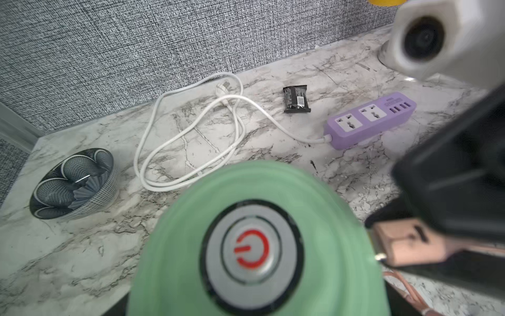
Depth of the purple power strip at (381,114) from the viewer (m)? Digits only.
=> 0.300
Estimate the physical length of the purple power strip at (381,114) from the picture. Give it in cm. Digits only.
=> 15.9
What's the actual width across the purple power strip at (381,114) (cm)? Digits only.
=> 5.4
